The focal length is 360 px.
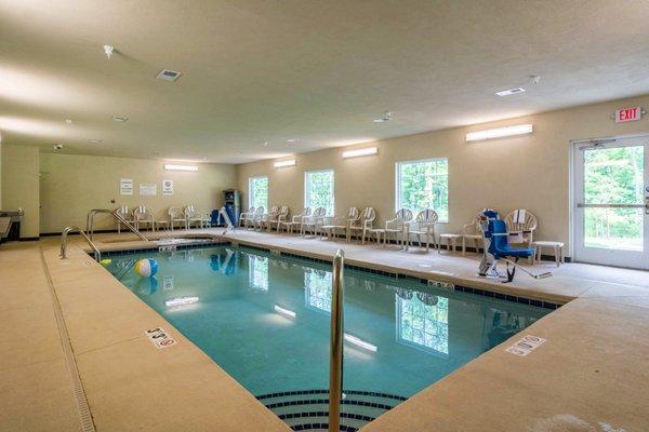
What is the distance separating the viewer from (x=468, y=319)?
3.79m

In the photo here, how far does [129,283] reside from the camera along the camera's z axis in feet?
17.7

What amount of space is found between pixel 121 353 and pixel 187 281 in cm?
344

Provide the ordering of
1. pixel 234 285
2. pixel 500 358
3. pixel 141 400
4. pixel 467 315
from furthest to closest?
1. pixel 234 285
2. pixel 467 315
3. pixel 500 358
4. pixel 141 400

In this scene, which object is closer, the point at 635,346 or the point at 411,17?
the point at 635,346

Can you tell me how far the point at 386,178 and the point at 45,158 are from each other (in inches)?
387

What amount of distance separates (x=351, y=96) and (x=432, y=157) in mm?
3235

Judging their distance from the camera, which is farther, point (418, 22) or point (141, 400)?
point (418, 22)

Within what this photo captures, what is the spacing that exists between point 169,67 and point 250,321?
9.51 ft

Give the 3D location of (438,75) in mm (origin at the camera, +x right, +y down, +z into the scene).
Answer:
(1332, -1647, 4191)

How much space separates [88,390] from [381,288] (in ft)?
12.3

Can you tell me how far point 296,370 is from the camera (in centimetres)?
267

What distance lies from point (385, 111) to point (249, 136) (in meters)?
3.54

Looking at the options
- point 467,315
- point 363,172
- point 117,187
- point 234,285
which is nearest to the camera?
point 467,315

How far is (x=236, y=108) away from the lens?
5.71 m

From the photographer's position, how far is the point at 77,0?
2594 mm

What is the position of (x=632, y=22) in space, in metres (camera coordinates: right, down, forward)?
(2.55, -1.61, 2.97)

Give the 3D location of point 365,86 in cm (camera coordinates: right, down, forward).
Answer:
(52, -167, 464)

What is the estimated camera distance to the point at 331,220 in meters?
10.1

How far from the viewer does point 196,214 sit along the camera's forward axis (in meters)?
13.1

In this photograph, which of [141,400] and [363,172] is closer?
[141,400]

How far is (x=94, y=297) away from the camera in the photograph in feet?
11.9

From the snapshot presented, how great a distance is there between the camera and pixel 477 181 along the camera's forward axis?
6883 millimetres
